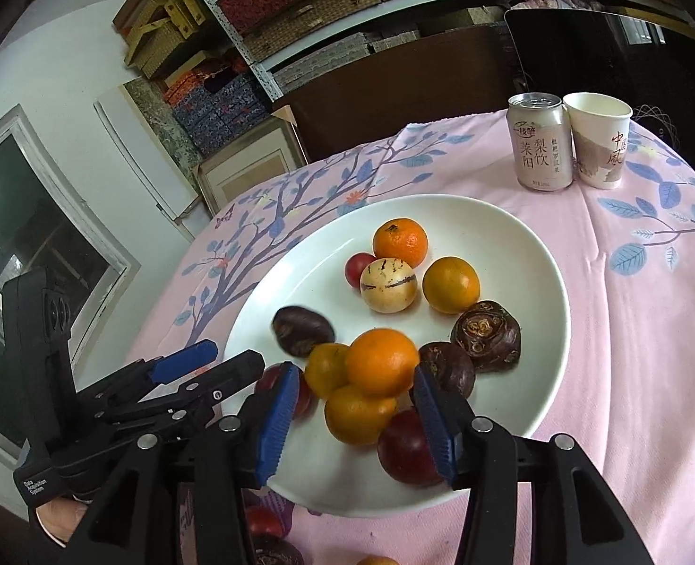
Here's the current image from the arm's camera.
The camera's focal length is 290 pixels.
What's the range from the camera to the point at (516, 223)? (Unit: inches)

about 7.0 inches

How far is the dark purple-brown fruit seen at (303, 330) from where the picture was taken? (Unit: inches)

about 7.7 inches

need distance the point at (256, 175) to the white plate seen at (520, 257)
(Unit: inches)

about 48.5 inches

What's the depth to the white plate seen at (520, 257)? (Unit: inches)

about 6.8 inches

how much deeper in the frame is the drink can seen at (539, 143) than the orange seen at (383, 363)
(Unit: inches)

about 2.6 inches

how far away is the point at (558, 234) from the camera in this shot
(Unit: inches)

about 7.6 inches

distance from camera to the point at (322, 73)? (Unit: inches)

about 35.7 inches

